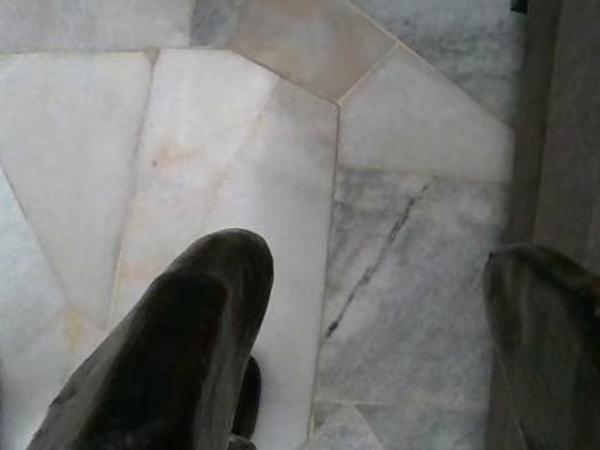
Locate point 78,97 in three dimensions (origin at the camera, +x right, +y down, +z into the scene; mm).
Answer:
(-274, -158, 694)

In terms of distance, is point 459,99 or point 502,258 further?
point 459,99

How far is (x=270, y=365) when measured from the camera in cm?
67.4

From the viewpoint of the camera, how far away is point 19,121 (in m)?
0.690

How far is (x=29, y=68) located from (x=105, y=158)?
14.6 centimetres

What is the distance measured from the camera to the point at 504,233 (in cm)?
69.1

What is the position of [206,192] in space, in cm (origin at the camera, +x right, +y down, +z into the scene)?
(-11.6, -4.0, 68.9)

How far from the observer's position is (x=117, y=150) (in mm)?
690

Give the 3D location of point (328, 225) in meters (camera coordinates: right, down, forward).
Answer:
(0.036, 0.000, 0.689)

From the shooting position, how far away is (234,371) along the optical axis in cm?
7.9

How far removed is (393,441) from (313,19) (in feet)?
1.783

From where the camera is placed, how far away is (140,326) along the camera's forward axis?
0.218 ft

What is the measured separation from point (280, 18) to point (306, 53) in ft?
0.185

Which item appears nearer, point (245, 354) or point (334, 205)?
point (245, 354)

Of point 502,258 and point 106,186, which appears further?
point 106,186

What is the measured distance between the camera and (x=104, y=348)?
6.7cm

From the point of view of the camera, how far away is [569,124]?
405 millimetres

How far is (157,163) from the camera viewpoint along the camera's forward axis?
2.266ft

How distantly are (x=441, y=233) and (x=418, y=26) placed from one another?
0.272 metres

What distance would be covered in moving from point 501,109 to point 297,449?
0.504 metres

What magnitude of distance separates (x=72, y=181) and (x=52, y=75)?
0.135 meters
